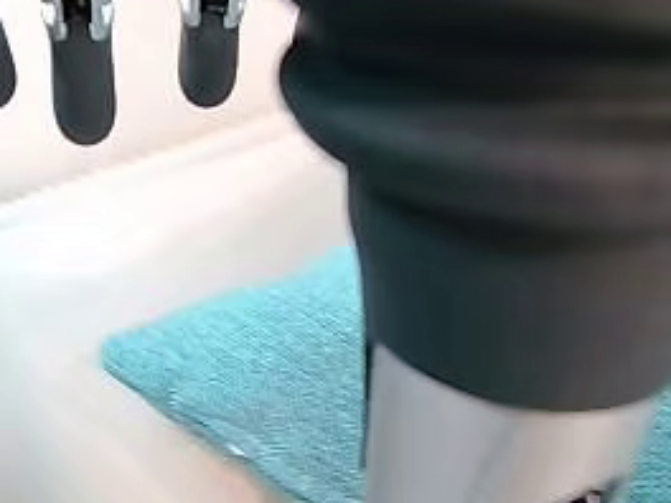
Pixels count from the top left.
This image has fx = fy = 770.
Q1. camera distance: the surface at [21, 250] less than the surface at [509, 481]?
A1. nope

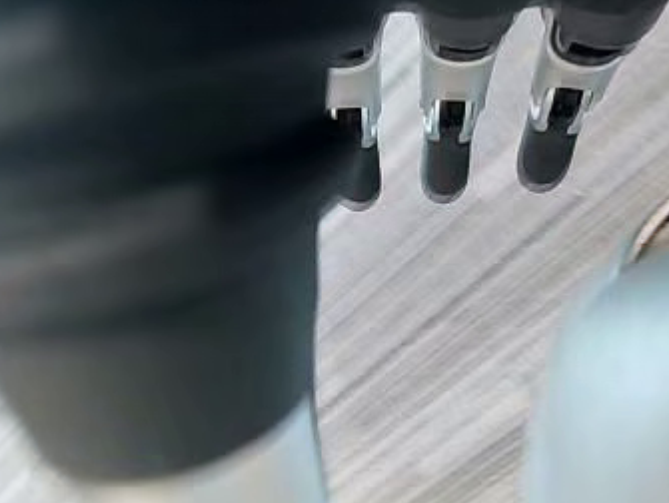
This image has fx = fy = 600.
Q2. camera distance: the surface at [466, 428] less than the surface at [652, 302]?
A2. nope

